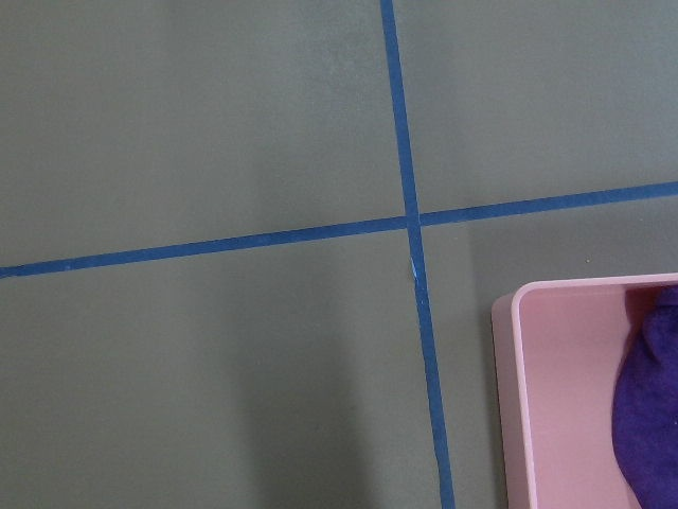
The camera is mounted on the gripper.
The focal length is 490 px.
Q: How far back from the lens is the spot at (524, 438)?
A: approximately 27.6 cm
Q: Say the depth of the spot at (192, 120).
A: approximately 41.1 cm
Q: What is the distance between the spot at (524, 438) and the spot at (571, 403), measured point to point?
A: approximately 11.3 cm
Q: Let me know the depth of the spot at (110, 245).
A: approximately 41.0 cm
Q: How far does the spot at (571, 403) lie from the point of view of this shot?
A: approximately 36.5 cm
Q: Distance of the spot at (361, 487) from the lens?
A: approximately 37.7 cm
